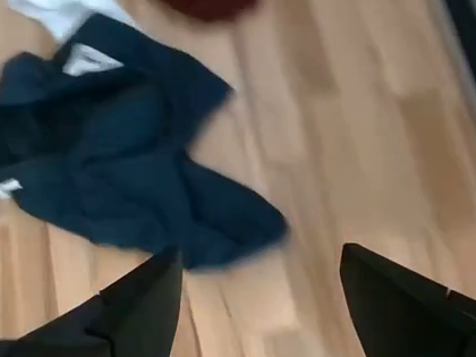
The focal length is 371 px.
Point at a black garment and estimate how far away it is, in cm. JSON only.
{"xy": [113, 161], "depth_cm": 31.1}
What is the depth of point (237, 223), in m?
0.306
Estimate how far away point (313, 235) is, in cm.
31.4
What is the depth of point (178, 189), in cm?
30.8
